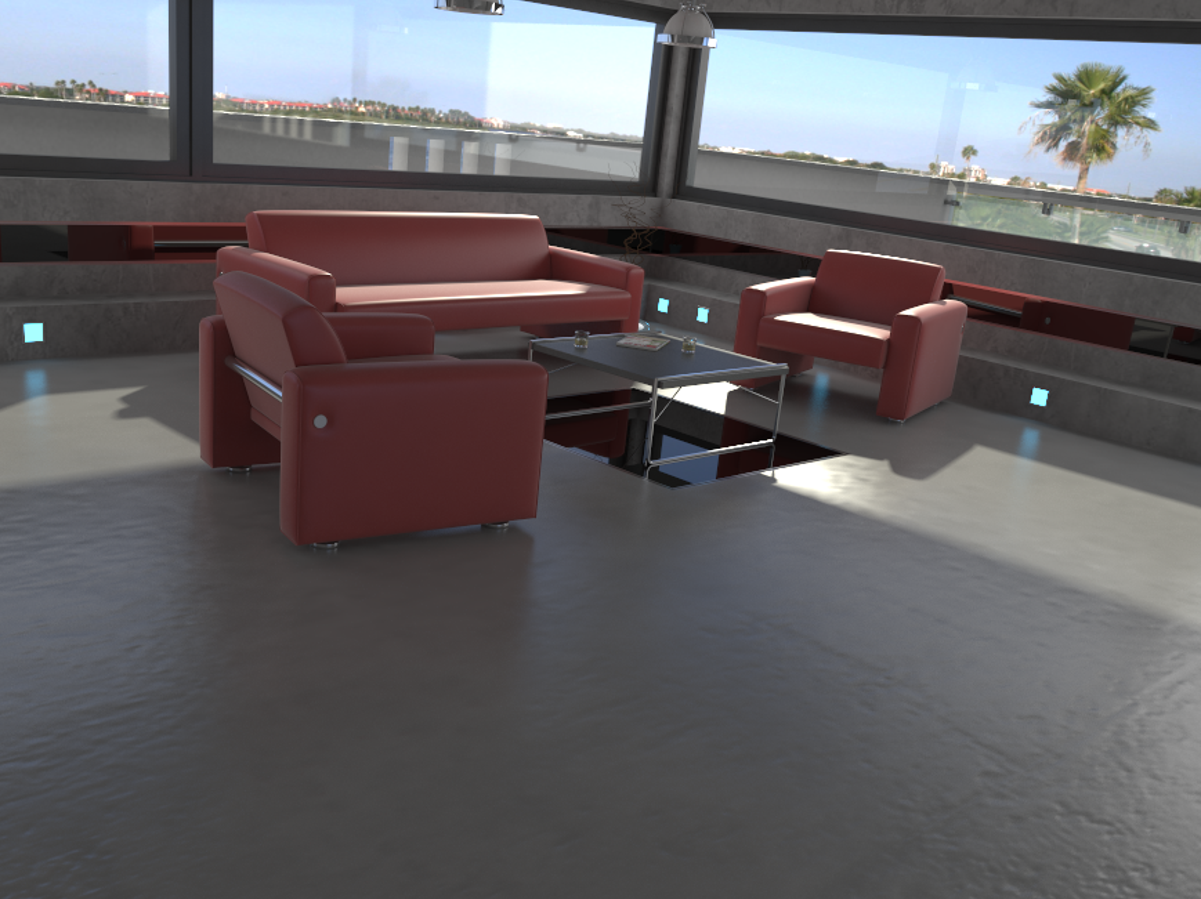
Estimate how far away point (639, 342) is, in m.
6.799
